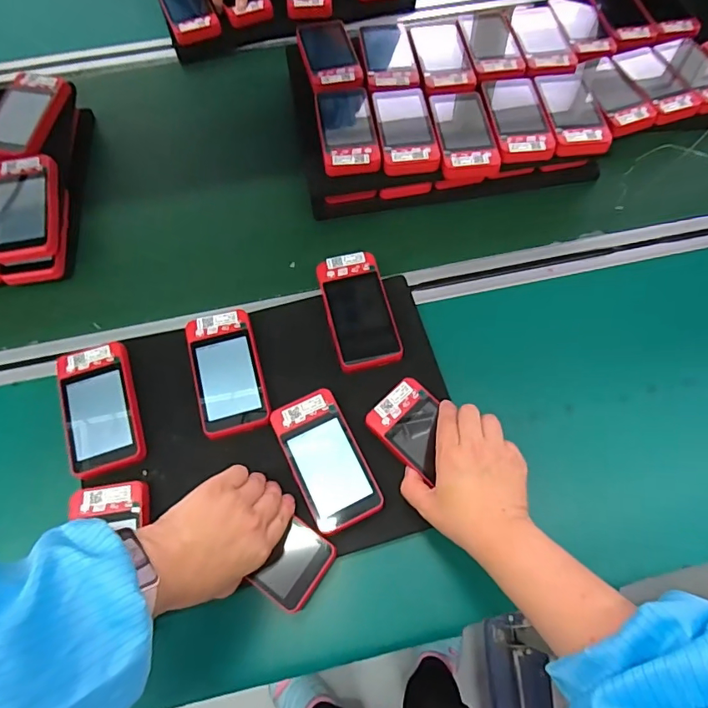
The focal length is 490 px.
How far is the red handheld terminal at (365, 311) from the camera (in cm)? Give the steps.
Edges: (342, 254), (372, 367)
Physical size: about 11.9 cm
Size in the image = sqrt((372 - 342)^2 + (367 - 254)^2) = 117 px
Distance from the camera = focal length * physical size / size in the image = 490 * 11.9 / 117 = 49.8 cm
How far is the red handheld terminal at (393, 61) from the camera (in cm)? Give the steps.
Edges: (384, 25), (394, 90)
Physical size: about 7.9 cm
Size in the image = sqrt((394 - 384)^2 + (90 - 25)^2) = 66 px
Distance from the camera = focal length * physical size / size in the image = 490 * 7.9 / 66 = 58.7 cm
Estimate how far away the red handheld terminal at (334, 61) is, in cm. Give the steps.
Edges: (318, 22), (340, 88)
Physical size: about 8.4 cm
Size in the image = sqrt((340 - 318)^2 + (88 - 22)^2) = 70 px
Distance from the camera = focal length * physical size / size in the image = 490 * 8.4 / 70 = 58.8 cm
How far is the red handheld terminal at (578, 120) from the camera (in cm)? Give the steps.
Edges: (563, 75), (587, 156)
Physical size: about 9.7 cm
Size in the image = sqrt((587 - 563)^2 + (156 - 75)^2) = 84 px
Distance from the camera = focal length * physical size / size in the image = 490 * 9.7 / 84 = 56.6 cm
